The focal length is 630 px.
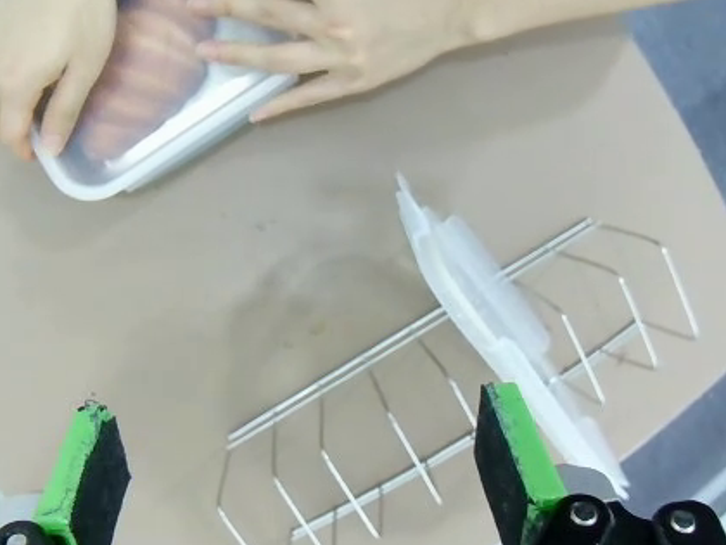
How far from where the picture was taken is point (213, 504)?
0.43m

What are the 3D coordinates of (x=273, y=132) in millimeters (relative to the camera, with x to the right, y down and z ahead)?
(-59, -93, 409)

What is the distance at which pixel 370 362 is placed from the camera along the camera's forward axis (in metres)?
0.43

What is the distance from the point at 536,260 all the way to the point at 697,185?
15.0cm

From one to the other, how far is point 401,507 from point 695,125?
50.76 inches

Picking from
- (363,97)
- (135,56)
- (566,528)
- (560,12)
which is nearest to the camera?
(566,528)

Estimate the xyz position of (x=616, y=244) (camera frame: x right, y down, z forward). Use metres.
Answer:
(0.186, -0.020, 0.436)

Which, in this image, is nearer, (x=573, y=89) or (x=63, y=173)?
(x=63, y=173)

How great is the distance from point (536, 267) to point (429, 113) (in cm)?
13.0

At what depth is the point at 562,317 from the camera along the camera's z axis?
437 mm

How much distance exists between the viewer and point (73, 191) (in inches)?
13.36

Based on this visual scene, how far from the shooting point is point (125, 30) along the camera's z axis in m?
0.35

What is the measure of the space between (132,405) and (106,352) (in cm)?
4.3

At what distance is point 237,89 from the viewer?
402 mm

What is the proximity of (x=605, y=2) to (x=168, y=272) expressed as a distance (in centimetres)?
32.7

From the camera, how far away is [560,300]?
0.44m

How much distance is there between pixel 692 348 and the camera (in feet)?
1.48

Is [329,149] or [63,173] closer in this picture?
[63,173]

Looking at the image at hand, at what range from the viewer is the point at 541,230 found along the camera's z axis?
431 mm

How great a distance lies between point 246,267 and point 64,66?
0.583ft

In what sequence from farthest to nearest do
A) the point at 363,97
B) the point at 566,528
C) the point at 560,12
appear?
the point at 363,97, the point at 560,12, the point at 566,528

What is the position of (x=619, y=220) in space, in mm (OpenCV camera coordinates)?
(188, -38, 435)

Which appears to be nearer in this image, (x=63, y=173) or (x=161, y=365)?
(x=63, y=173)
